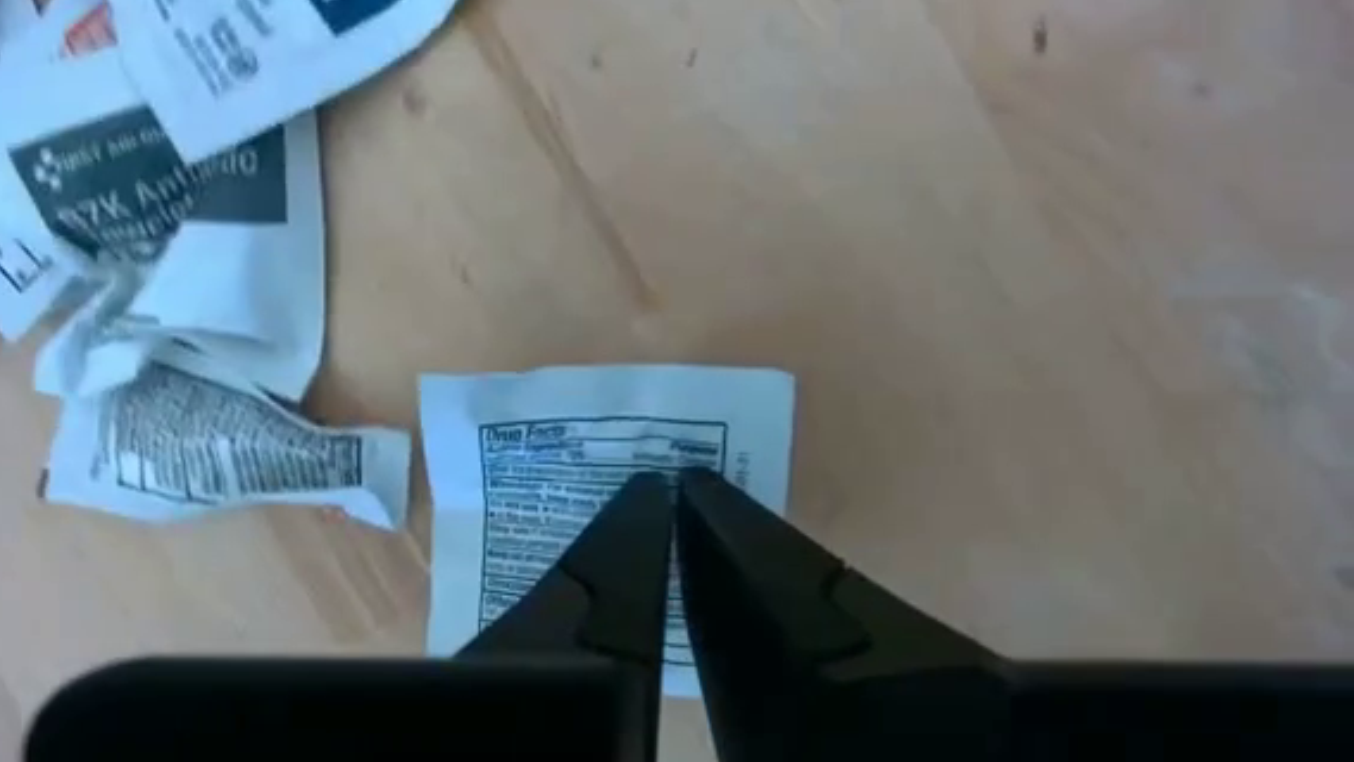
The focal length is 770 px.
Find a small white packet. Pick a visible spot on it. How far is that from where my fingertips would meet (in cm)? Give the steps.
Where the fingertips would meet: pixel (671, 495), depth ≈ 10.9 cm
Small white packet: pixel (177, 446), depth ≈ 8.9 cm
Ahead = object depth − fingertip depth = 8.9 − 10.9 = -2.0 cm
Right of the fingertips ≈ -5.9 cm
Down from the fingertips ≈ -0.9 cm
Total distance = √(ahead² + right² + down²) = √((-2.0)² + (-5.9)² + (-0.9)²) = 6.3 cm
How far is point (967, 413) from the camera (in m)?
0.08
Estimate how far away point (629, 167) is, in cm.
8.1
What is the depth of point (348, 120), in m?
0.08
